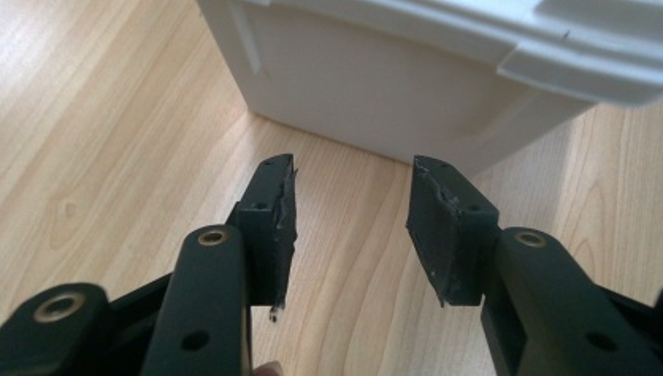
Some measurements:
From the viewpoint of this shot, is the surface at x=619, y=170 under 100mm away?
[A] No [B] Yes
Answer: A
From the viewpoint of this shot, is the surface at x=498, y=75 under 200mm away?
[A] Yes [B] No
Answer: A
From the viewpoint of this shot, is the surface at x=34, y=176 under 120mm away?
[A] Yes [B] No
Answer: B
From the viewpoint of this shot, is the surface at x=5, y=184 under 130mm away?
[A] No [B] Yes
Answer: A
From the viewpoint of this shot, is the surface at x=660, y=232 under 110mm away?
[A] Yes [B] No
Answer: B
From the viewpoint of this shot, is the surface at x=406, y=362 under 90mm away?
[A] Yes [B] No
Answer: B
